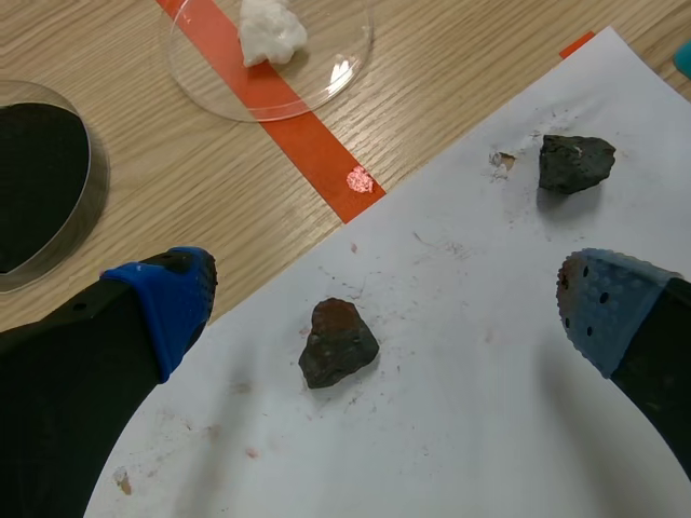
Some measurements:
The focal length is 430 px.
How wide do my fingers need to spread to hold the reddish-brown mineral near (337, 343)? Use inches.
0.9
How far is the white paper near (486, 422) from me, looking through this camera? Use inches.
5.3
